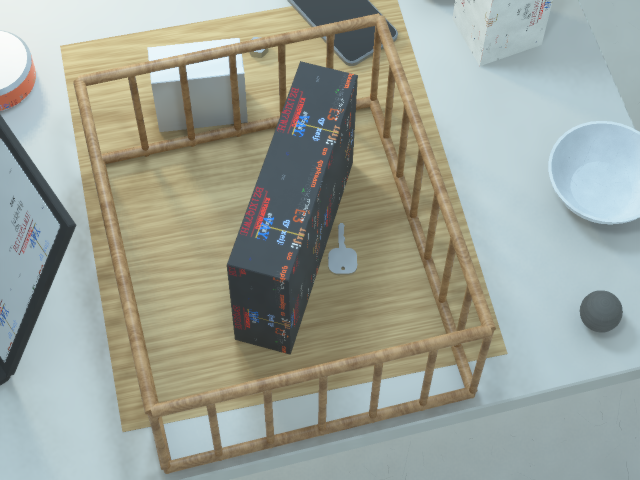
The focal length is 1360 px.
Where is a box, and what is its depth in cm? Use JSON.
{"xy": [293, 208], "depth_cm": 117.6}
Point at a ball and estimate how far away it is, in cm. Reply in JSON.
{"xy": [601, 311], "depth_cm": 126.3}
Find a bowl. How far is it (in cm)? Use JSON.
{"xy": [598, 171], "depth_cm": 137.5}
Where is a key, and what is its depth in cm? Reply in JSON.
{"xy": [342, 257], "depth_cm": 132.5}
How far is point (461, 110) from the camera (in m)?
1.41
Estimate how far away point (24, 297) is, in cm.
119.7
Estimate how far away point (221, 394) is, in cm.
110.1
